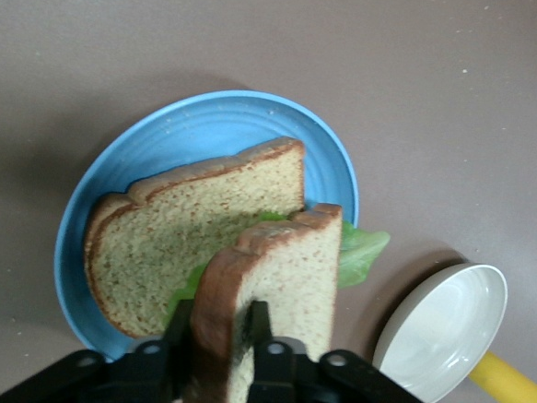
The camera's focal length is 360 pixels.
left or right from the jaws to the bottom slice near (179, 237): left
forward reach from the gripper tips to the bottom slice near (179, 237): 1.9 inches
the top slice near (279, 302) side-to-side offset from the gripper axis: 1.0 inches right
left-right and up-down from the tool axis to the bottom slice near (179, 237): 1.1 inches left, then 1.1 inches up
